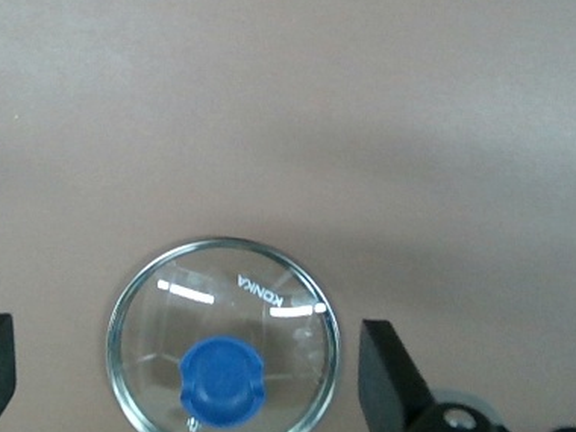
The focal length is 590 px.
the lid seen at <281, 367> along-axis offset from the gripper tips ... 0.263 m
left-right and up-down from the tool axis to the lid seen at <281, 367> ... 0.052 m to the right and 0.139 m down
